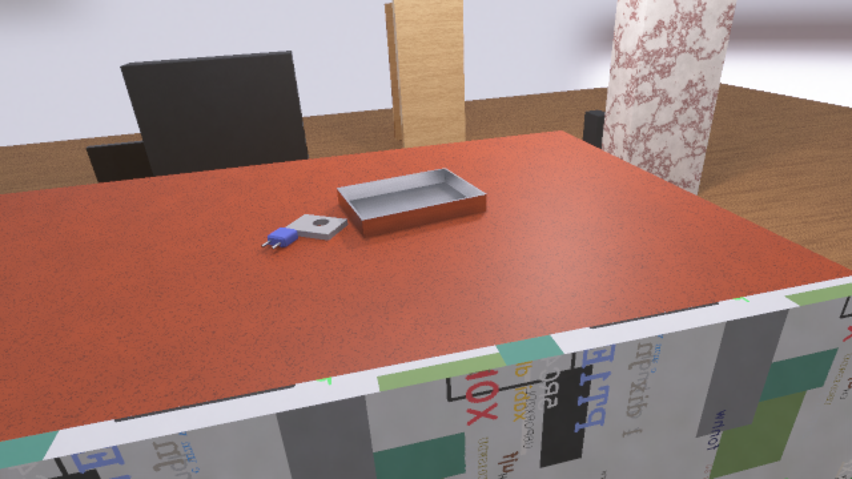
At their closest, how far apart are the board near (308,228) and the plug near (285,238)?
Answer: 8 mm
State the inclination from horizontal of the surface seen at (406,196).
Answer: 2 degrees
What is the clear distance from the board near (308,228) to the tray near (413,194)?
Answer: 9 mm
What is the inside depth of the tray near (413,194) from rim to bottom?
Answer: 27 mm
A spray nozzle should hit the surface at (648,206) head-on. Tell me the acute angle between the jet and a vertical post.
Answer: 0 degrees
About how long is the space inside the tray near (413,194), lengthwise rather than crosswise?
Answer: 207 mm
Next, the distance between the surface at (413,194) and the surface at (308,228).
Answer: 215 mm
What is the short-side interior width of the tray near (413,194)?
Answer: 155 mm
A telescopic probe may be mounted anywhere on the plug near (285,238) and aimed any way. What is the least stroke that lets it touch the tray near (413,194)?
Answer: 92 mm
